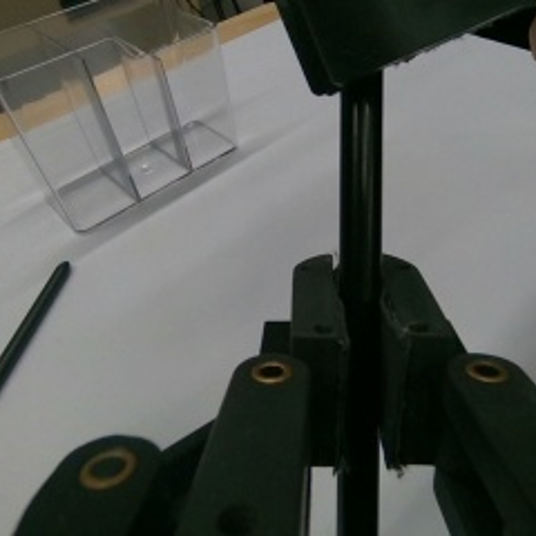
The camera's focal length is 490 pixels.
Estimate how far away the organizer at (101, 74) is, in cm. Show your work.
Physical size: about 12.7 cm
Edge pixels: (20, 140), (216, 33)
Size in pixels = sqrt((216 - 20)^2 + (140 - 33)^2) = 223 px
Depth = focal length * physical size / size in pixels = 490 * 12.7 / 223 = 27.9 cm
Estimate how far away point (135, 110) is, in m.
0.279
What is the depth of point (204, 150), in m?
0.330
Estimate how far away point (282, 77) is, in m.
0.422
